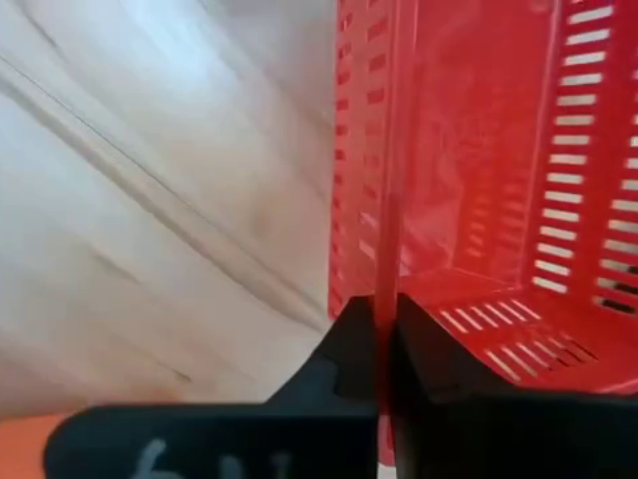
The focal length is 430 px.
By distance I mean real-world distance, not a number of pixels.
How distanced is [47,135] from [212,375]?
4.51 inches

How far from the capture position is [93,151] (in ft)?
0.537

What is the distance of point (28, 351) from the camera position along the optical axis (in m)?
0.168

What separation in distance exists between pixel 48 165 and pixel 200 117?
5.8 centimetres

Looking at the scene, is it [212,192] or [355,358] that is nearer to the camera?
[355,358]

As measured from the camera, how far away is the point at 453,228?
18.3 cm

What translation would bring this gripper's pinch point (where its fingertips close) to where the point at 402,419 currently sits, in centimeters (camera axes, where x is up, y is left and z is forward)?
(-1.3, -0.2, -3.2)

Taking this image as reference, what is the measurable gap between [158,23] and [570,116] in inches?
6.43

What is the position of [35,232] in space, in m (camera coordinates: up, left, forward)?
(0.003, 0.105, 0.162)

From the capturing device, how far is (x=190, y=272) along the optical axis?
0.592 feet

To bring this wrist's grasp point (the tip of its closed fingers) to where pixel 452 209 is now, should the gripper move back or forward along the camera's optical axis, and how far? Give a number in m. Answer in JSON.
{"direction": "forward", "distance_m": 0.072}

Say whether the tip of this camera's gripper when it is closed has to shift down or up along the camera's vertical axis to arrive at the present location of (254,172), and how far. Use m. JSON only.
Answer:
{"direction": "up", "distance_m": 0.047}

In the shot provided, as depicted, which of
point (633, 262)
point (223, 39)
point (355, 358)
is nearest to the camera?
point (355, 358)

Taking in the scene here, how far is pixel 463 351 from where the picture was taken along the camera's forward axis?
0.245 ft

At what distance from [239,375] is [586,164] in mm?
167

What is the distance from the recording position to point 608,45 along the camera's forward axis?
0.514ft

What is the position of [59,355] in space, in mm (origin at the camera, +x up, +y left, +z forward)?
(-46, 102, 171)

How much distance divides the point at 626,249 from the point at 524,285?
43 mm

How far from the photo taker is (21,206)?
16.0 centimetres

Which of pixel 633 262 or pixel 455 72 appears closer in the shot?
pixel 633 262

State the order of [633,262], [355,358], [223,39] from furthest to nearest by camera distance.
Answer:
[223,39] > [633,262] > [355,358]

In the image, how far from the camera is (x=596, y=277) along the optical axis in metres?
0.159

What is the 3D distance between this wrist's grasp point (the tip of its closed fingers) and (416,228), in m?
0.081

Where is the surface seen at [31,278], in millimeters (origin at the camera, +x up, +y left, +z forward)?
(-15, 108, 164)

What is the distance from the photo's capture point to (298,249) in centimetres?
19.2

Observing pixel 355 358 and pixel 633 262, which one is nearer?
pixel 355 358

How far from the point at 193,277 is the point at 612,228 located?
162mm
